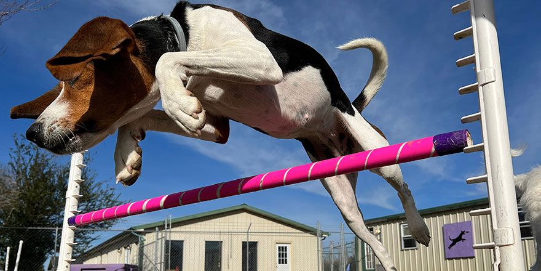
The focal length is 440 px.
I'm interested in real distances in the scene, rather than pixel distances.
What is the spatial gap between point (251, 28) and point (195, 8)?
339 mm

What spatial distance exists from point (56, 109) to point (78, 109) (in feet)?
0.39

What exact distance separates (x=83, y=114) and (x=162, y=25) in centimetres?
65

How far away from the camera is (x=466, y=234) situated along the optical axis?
1310 centimetres

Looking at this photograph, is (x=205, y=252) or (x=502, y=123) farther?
(x=205, y=252)

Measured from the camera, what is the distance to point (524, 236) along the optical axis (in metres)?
10.9

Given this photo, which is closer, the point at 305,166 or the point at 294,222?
the point at 305,166

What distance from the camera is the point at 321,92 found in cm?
260

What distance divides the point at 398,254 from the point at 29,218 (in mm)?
14019

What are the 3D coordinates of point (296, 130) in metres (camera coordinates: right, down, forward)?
(0.15, -0.03, 2.63)

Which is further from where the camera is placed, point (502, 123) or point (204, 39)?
point (204, 39)

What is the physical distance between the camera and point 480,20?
1.71 meters

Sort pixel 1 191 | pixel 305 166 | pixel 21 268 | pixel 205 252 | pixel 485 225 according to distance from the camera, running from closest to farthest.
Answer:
pixel 305 166
pixel 1 191
pixel 485 225
pixel 21 268
pixel 205 252

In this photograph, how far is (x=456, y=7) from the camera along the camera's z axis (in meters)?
1.83

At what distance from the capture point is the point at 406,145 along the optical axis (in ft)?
5.47

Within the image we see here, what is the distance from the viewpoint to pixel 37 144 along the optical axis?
2123 millimetres

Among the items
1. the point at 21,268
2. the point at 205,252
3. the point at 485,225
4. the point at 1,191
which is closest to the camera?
the point at 1,191

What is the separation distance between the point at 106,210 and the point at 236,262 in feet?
51.2

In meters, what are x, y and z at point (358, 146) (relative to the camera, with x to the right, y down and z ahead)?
(0.57, 0.07, 2.84)

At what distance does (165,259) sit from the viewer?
15.7 m

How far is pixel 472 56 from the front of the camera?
171cm

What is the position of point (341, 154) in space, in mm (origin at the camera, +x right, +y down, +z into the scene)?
(481, 127, 2969)

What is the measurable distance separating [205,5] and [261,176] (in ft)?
3.48
